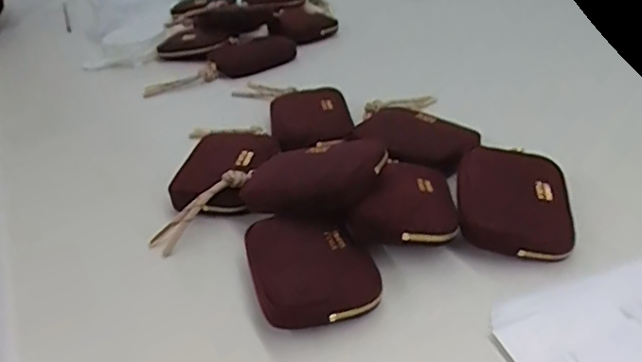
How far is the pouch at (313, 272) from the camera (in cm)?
39.2
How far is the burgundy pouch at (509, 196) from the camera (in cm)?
43.8
